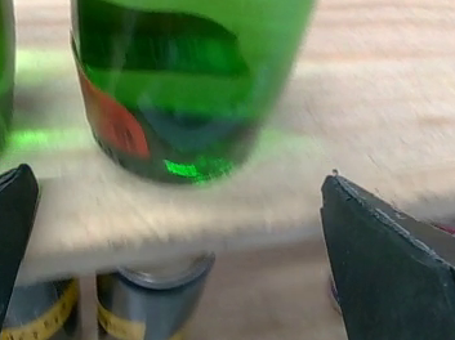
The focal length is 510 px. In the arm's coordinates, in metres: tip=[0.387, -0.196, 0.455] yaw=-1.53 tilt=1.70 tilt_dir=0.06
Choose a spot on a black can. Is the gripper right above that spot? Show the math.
Black can: at (148, 304)
Going straight down, the gripper lands at: (171, 210)
Gap right in the picture ~ 0.001 m
Gap up in the picture ~ 0.015 m, ignoring height (the point only appears below the landing spot because of the viewpoint)
Picture right, in the arm's axes = (cos(yaw), sin(yaw)) = (cos(-1.53), sin(-1.53)) = (0.041, -0.999)
Picture up, in the arm's axes = (-sin(yaw), cos(yaw)) = (0.999, 0.041)
Move = gap right * picture right + gap up * picture up = 0.001 * (0.041, -0.999) + 0.015 * (0.999, 0.041) = (0.015, 0.000) m
New position = tip + move = (0.387, -0.196) + (0.015, 0.000) = (0.402, -0.196) m
Length of the move = sqrt(0.015**2 + 0.000**2) = 0.015 m
Lined up (within 0.02 m)? 0.015 < 0.02, so yes
